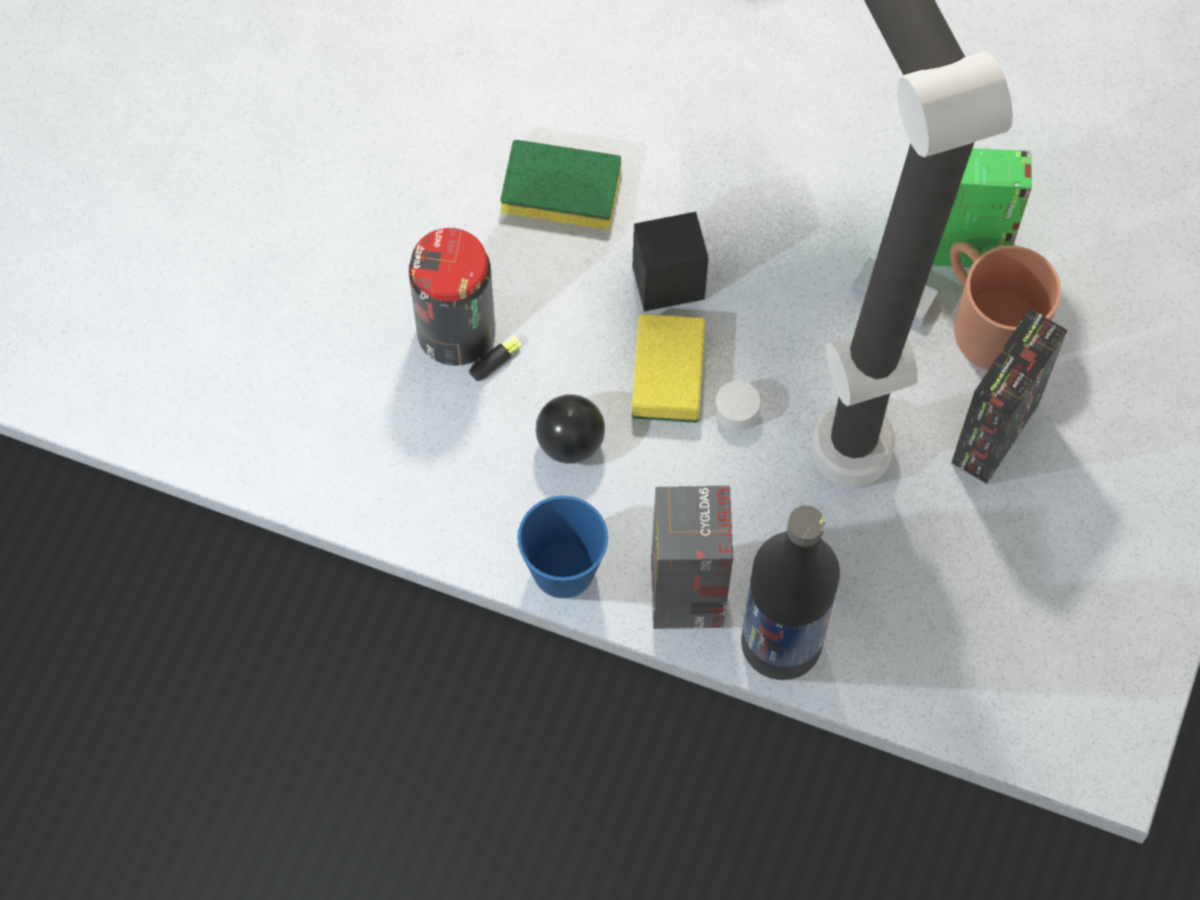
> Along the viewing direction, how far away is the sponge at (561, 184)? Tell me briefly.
Approximately 259 cm.
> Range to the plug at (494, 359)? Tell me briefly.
It's roughly 253 cm from the lens.
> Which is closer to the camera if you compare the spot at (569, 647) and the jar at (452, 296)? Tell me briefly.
The jar at (452, 296), it seems.
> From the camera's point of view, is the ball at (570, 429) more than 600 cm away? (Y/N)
N
